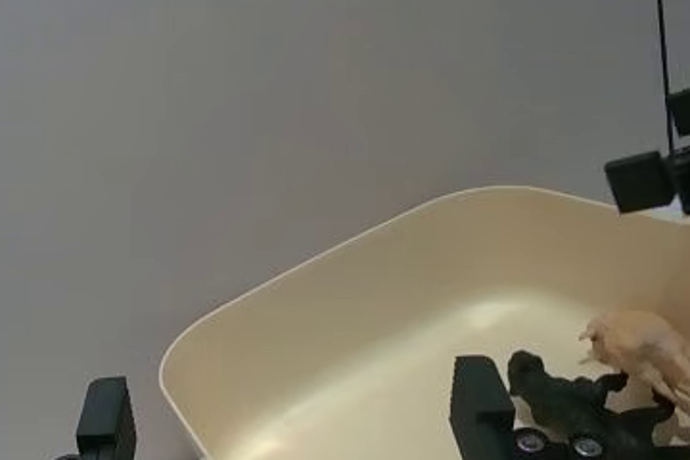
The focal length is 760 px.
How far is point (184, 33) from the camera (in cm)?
36.7
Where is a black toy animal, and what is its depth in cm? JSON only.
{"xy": [570, 407], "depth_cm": 34.7}
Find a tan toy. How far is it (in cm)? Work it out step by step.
Location: (633, 344)
Edge pixels: (642, 380), (673, 327)
Span in the image = √((673 - 642)² + (380 - 327)²) = 61 px
True span ≈ 2.7 cm
Depth = focal length × true span / span in the image = 760 × 2.7 / 61 = 33.6 cm
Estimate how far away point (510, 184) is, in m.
0.49
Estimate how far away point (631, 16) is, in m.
0.50
